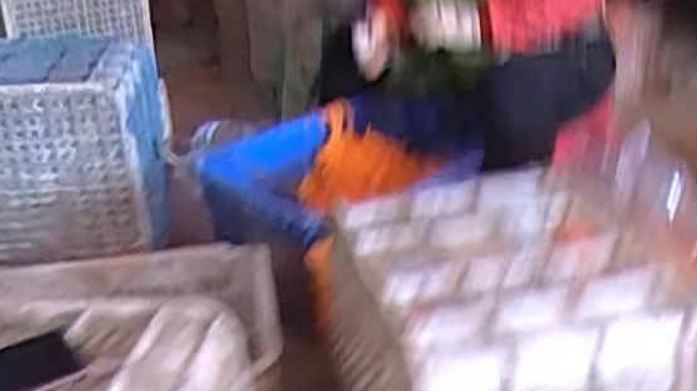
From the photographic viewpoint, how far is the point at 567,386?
2.226 ft

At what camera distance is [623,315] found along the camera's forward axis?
0.70 meters

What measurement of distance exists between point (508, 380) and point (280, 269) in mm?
900

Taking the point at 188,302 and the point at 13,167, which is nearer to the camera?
the point at 188,302

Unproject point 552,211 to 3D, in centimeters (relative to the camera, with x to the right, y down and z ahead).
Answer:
(21.7, 1.7, 88.2)

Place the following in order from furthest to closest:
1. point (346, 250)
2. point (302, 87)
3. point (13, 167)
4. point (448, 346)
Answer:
point (302, 87)
point (13, 167)
point (346, 250)
point (448, 346)

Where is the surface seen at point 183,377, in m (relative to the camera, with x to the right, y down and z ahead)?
(-0.127, 0.141, 0.648)

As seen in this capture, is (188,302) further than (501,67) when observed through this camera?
No

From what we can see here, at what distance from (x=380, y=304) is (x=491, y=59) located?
1.10m

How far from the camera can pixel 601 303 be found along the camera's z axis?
2.320ft

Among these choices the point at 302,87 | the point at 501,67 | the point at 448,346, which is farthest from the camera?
the point at 302,87

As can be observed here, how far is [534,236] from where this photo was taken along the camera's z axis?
85.0 centimetres

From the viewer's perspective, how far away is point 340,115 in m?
1.87

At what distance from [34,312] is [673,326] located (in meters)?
0.55

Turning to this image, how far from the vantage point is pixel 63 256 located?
142.9 centimetres

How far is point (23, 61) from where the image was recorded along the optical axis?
5.258ft

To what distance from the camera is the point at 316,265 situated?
4.230 feet

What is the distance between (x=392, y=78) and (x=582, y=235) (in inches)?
49.16

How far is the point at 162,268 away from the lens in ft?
4.49

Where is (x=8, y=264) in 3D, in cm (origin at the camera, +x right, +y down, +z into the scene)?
(-58.0, 11.7, 143.9)

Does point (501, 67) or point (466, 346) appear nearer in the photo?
point (466, 346)

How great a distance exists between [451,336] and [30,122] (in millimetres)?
958

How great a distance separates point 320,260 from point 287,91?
3.989 feet
